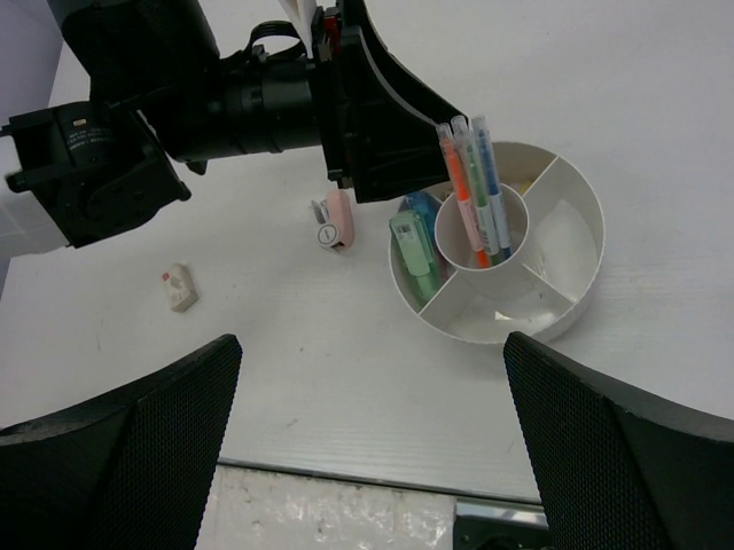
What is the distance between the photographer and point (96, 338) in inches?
23.60

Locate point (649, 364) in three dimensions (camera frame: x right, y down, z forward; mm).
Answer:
(205, 62, 335)

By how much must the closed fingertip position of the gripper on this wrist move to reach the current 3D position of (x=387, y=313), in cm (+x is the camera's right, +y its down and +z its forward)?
(1.2, 1.2, 28.4)

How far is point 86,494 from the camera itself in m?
0.073

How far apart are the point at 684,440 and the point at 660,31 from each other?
45.3cm

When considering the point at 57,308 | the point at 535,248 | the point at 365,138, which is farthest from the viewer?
the point at 57,308

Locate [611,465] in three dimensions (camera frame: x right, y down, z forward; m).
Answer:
(0.045, 0.035, 0.085)

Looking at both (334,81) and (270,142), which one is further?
(270,142)

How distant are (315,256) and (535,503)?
306 mm

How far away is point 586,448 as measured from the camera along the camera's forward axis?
9.5cm

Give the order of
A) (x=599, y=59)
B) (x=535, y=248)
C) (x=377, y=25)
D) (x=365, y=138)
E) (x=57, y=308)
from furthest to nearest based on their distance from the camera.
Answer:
(x=57, y=308), (x=377, y=25), (x=599, y=59), (x=535, y=248), (x=365, y=138)

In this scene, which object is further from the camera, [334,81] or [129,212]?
[129,212]

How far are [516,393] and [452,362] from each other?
25.7cm

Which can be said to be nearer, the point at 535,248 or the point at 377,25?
the point at 535,248

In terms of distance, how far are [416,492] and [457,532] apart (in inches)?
1.71

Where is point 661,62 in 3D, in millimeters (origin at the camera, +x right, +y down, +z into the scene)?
(245, -189, 383)

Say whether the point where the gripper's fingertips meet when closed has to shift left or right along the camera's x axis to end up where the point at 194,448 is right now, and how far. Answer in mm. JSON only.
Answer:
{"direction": "left", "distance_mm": 45}

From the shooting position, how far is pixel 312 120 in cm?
27.8

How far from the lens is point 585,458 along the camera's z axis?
95 mm

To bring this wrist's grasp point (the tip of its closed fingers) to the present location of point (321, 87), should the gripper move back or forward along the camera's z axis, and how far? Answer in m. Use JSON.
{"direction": "forward", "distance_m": 0.106}

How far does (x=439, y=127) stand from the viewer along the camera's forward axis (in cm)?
26.8

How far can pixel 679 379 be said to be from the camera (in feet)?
1.067

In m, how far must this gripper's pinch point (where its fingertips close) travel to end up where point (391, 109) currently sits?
0.164

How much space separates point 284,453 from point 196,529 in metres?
0.345

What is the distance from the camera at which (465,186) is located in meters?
0.291

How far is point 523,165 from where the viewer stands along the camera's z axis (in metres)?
0.337

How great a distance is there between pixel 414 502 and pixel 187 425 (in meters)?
0.313
